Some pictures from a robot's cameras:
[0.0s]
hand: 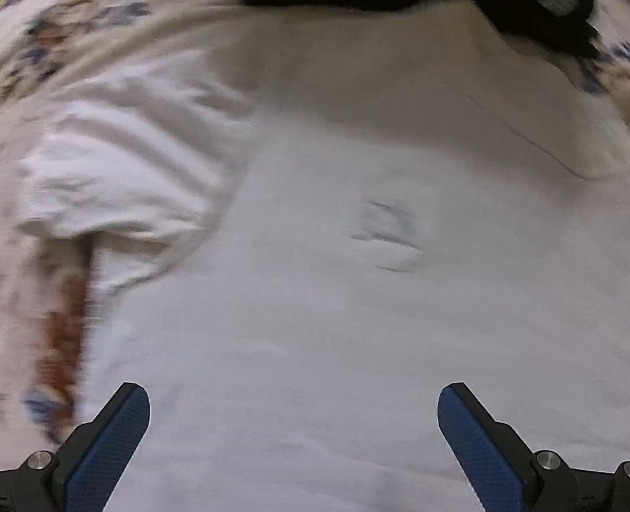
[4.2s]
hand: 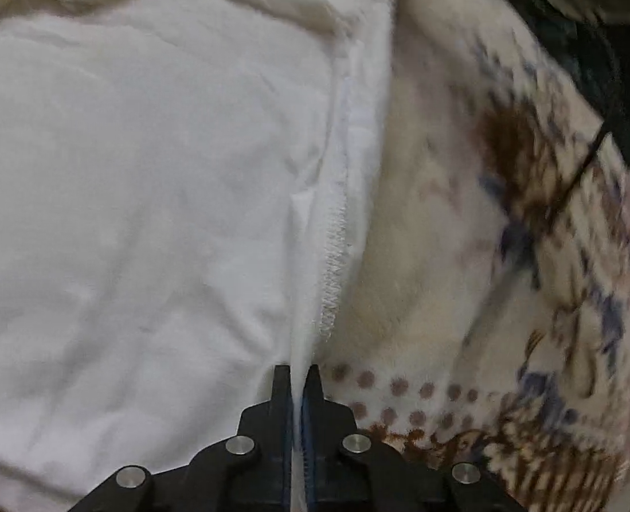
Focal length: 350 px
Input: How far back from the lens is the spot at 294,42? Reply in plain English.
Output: Looks like 21.1 cm.
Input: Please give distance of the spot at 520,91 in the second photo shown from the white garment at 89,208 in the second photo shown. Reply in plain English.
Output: About 36.5 cm apart.
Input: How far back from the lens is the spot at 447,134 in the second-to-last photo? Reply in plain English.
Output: Roughly 20.4 cm.
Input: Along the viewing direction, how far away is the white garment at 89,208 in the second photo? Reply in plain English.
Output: Estimated at 15.8 cm.
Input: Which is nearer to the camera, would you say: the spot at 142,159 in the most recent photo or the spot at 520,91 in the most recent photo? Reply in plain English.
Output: The spot at 142,159 in the most recent photo is nearer the lens.
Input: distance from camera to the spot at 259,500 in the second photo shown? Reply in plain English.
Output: Looks like 5.9 cm.
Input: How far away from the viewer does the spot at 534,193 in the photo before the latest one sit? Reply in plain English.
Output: 19.0 cm from the camera.
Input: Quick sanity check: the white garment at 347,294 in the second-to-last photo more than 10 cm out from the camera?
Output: yep
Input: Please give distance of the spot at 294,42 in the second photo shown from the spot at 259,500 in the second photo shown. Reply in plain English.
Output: That's roughly 25.0 cm.
